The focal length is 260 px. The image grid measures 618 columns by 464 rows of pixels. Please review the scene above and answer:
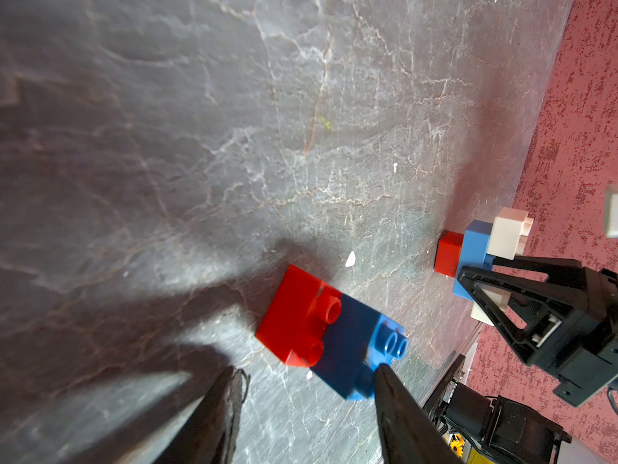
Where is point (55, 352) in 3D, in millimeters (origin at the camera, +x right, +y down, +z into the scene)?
(-60, 27, 61)

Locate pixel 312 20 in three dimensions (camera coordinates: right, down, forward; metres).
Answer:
(0.001, -0.069, 0.090)

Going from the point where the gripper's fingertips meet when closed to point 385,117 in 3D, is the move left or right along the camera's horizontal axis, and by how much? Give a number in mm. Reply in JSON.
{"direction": "right", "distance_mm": 41}

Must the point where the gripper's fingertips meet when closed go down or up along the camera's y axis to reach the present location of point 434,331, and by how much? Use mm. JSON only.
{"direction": "down", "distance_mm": 68}

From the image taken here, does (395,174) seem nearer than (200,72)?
No

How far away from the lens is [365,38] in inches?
4.41

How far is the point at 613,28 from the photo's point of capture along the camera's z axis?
51.4 centimetres

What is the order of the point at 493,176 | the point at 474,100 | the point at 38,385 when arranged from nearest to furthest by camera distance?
the point at 38,385, the point at 474,100, the point at 493,176

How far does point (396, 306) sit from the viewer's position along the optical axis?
216 millimetres

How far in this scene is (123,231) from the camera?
2.56 inches

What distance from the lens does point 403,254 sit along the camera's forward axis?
198mm

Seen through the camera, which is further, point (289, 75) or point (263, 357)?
point (263, 357)

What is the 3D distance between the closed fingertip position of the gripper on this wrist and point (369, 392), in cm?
2.3

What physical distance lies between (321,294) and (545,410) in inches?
33.99

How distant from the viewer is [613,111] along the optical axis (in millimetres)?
522

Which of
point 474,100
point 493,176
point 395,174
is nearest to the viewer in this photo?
point 395,174

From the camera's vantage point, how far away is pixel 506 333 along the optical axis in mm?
226

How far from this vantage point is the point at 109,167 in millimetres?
60

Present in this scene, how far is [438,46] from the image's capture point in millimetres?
160

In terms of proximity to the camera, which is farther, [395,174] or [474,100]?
[474,100]

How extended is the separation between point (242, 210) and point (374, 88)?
86 millimetres

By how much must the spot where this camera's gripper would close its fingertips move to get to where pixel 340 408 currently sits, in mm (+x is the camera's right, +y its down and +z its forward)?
(23, 66, 89)

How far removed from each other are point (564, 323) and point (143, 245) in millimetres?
265

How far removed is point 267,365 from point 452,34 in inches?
8.50

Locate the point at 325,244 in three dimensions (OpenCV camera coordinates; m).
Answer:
(0.008, 0.006, 0.126)

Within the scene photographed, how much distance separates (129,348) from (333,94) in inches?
4.24

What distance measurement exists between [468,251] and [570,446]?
388 mm
